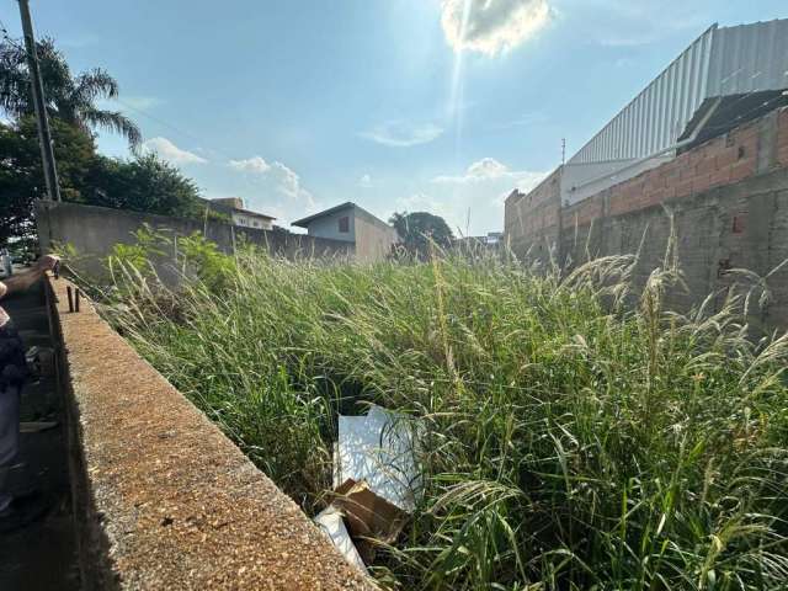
the discarded cardboard at [378, 456] camera range: 2.46 m
estimated width of the discarded cardboard at [378, 456]: 0.59 m
